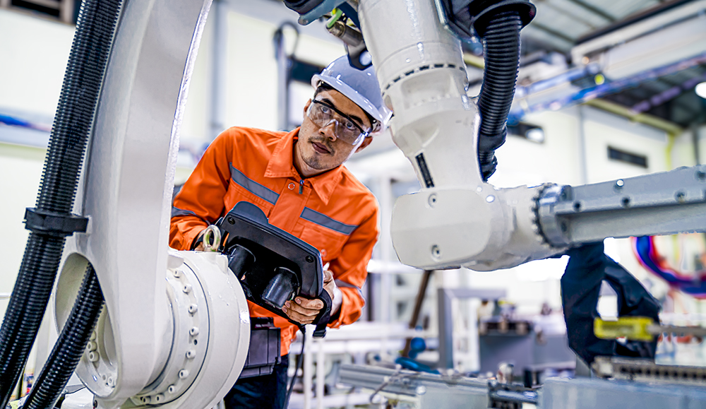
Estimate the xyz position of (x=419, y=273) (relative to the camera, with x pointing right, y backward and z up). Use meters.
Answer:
(0.77, -5.96, -0.81)

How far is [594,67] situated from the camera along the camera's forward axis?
14.4ft

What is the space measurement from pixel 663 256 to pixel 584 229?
10643 millimetres

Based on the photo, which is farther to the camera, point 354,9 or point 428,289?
point 428,289

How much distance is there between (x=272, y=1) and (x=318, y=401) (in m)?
4.12

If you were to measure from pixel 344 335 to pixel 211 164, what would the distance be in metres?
2.24

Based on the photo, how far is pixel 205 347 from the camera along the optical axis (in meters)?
0.78

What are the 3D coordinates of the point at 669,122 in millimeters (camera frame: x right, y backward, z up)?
(6235, -10094, 1613)

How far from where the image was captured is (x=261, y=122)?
17.4 ft

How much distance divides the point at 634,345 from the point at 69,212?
180 cm

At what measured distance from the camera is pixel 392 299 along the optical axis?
5.65 meters

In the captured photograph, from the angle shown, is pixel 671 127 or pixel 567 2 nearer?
pixel 567 2

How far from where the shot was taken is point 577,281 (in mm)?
1461

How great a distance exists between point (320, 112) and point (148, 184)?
2.89 ft

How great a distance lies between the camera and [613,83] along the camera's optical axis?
4.42 metres

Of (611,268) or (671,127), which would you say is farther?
(671,127)

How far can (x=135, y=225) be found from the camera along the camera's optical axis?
757 millimetres

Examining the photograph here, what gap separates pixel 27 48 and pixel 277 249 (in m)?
4.14

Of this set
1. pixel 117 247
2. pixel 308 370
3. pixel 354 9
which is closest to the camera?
pixel 117 247

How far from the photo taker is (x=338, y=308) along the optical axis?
4.87 feet

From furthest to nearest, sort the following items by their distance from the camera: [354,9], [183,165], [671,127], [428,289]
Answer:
[671,127]
[428,289]
[183,165]
[354,9]

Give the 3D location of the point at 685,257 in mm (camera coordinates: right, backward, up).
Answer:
(6253, -9648, -997)

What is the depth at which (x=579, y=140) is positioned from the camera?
8.82 meters
